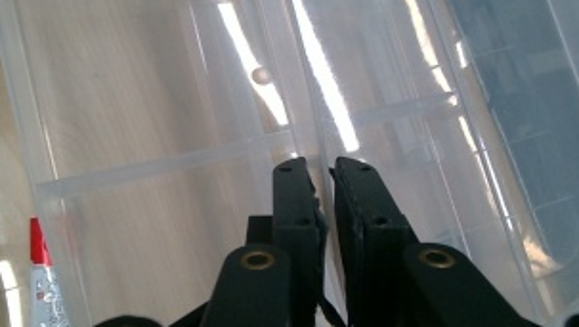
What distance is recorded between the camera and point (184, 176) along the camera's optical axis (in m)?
0.275

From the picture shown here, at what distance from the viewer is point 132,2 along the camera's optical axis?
0.287 m

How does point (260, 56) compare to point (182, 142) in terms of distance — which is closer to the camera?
point (182, 142)

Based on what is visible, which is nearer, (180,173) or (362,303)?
(362,303)

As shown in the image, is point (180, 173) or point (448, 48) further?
point (448, 48)

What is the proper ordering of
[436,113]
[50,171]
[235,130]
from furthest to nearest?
[436,113]
[235,130]
[50,171]

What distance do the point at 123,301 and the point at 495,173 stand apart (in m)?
0.293

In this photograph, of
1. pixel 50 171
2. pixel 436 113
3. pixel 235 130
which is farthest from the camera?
pixel 436 113

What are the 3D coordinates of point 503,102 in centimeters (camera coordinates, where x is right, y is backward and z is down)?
(18.1, -35.1, -5.2)

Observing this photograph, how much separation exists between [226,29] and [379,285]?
261mm

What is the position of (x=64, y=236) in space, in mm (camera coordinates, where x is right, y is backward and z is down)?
(-136, -248, 44)

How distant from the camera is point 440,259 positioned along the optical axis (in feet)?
0.234

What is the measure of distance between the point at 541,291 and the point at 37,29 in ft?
1.365

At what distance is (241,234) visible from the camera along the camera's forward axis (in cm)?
27.8

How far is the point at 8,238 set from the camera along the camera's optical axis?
0.240 metres

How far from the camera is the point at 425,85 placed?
334 mm

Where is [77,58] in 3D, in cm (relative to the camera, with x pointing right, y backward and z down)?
(-13.9, -26.9, -6.9)

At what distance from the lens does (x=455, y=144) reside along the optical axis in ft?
1.095

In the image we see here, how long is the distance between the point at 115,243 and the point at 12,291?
6.0 cm

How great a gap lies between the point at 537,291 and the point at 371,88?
20.9cm

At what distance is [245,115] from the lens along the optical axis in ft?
0.965

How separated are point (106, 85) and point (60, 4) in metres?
0.062

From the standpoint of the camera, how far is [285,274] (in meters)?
0.066
